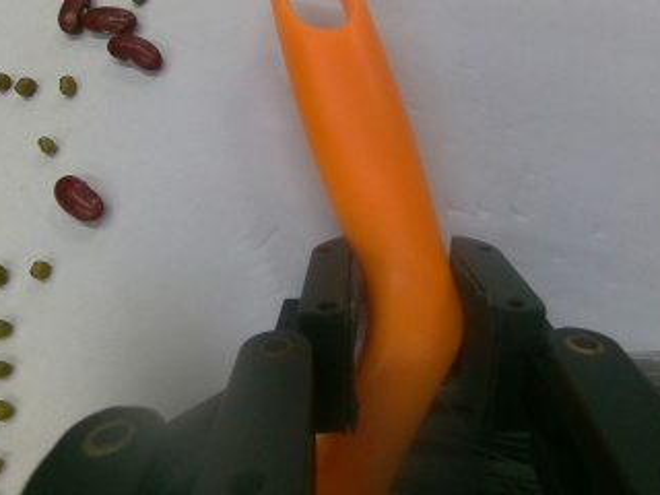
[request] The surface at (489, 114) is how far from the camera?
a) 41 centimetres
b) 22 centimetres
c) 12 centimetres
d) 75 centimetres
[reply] c
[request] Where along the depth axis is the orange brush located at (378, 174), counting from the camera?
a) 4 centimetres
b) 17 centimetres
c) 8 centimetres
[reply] c
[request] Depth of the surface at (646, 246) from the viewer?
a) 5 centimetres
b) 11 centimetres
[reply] b
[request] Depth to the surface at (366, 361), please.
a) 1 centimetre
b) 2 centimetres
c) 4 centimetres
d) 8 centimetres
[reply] d
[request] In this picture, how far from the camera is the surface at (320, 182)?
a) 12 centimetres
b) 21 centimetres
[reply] a
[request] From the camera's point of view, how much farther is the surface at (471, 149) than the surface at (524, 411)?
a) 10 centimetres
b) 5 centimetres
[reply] b
